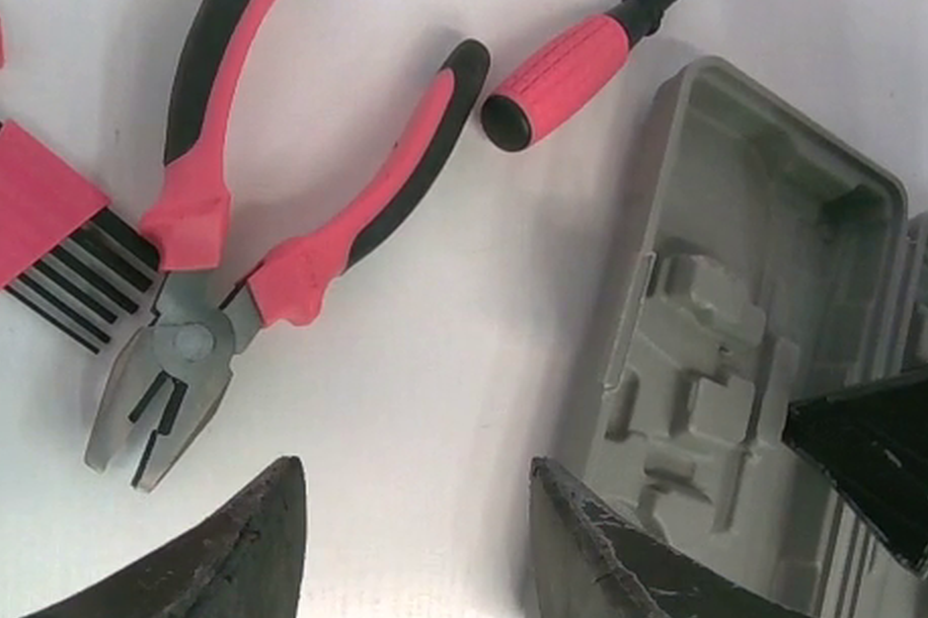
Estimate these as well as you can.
(1) Suppose a calibration error shifted a marker from the screwdriver at (580, 59) to the pliers at (175, 367). In which direction is the shift, left or right?
Solution: Left
(2) To extend this photo's scene beyond the pliers at (175, 367), continuing away from the gripper, should I add canvas on the right or left edge?
Solution: Left
(3) Rejecting the object shown higher in the frame, which of the pliers at (175, 367) or the screwdriver at (580, 59) would be chosen?
Solution: The pliers
